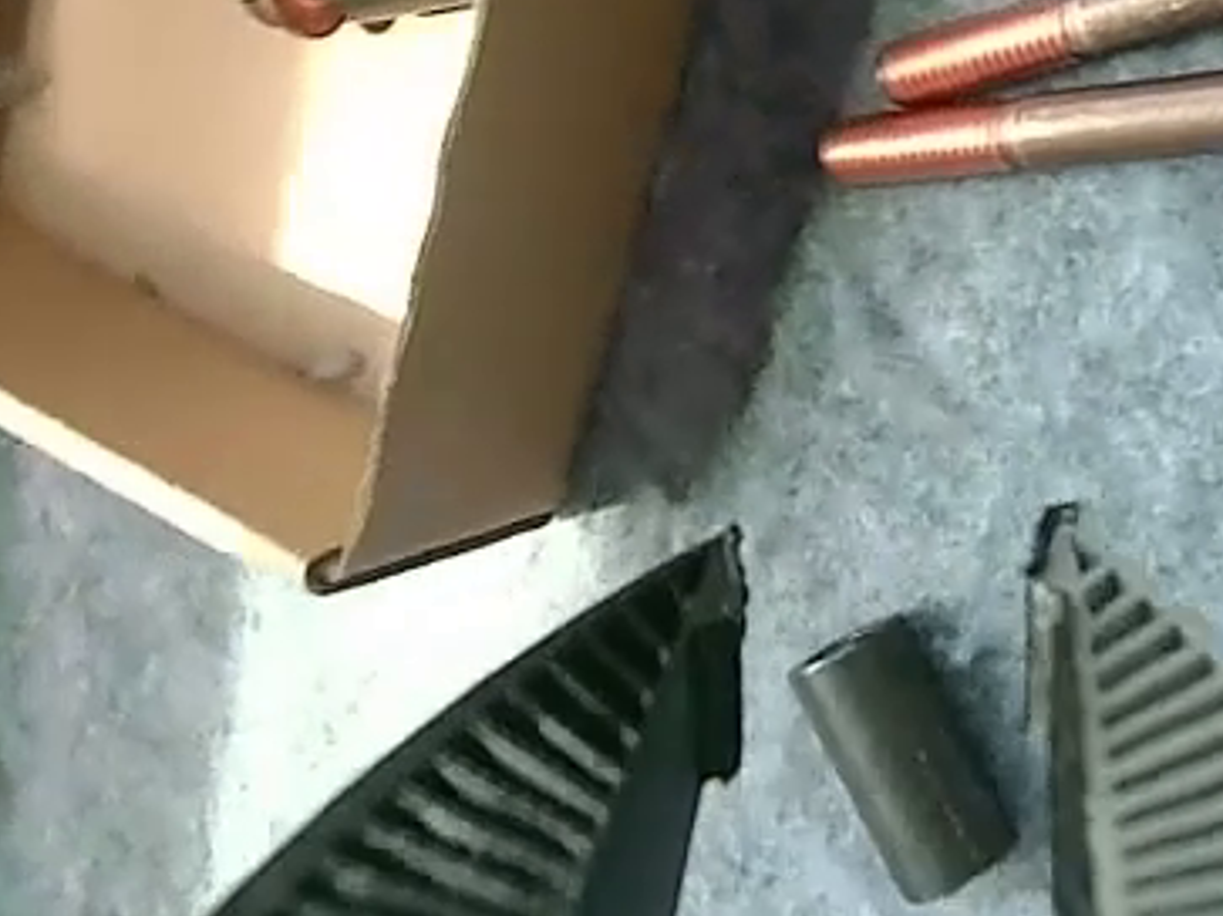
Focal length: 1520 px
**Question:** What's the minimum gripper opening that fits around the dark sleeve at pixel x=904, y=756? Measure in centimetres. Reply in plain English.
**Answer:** Measured across, the dark sleeve at pixel x=904, y=756 comes to 1.8 centimetres.

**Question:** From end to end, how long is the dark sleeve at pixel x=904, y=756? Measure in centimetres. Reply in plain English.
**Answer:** The estimate for the length of the dark sleeve at pixel x=904, y=756 is 3.5 centimetres.

